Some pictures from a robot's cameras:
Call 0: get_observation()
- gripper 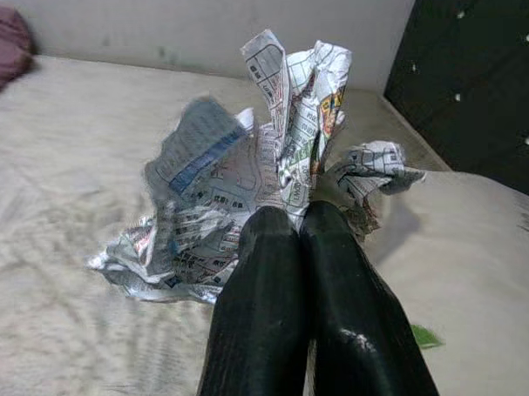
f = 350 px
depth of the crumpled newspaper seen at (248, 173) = 11.4 centimeters
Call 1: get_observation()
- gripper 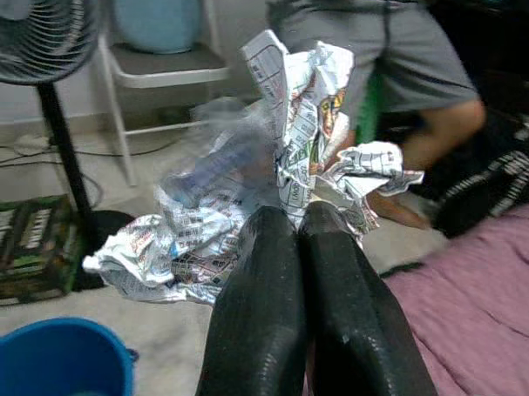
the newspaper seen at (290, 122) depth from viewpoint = 9.1 centimeters
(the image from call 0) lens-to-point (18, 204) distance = 61.2 centimeters
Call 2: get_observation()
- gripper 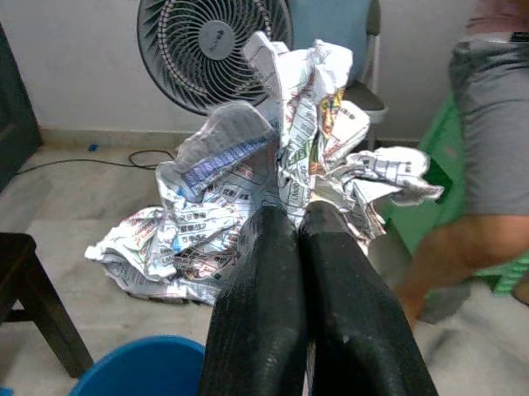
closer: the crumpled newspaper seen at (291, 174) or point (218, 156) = the crumpled newspaper seen at (291, 174)
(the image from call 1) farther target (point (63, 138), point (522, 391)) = point (63, 138)
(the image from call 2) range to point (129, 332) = 85.8 centimeters
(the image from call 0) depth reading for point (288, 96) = 10.3 centimeters
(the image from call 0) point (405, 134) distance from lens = 104.2 centimeters
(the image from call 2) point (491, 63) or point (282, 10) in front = point (282, 10)
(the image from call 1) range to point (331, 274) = 6.4 centimeters
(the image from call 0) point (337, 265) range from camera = 6.7 centimeters
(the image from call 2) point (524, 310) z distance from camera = 97.4 centimeters
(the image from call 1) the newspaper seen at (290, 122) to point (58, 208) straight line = 95.9 centimeters
